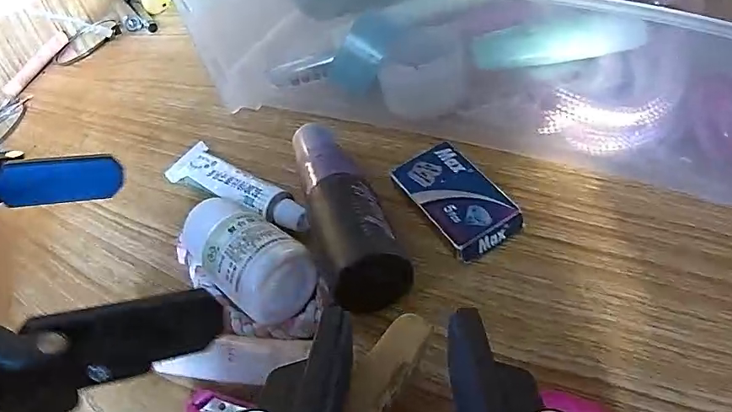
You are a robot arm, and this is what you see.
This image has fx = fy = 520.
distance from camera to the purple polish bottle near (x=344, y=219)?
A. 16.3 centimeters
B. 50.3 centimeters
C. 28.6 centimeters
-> A
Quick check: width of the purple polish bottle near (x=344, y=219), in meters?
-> 0.027 meters
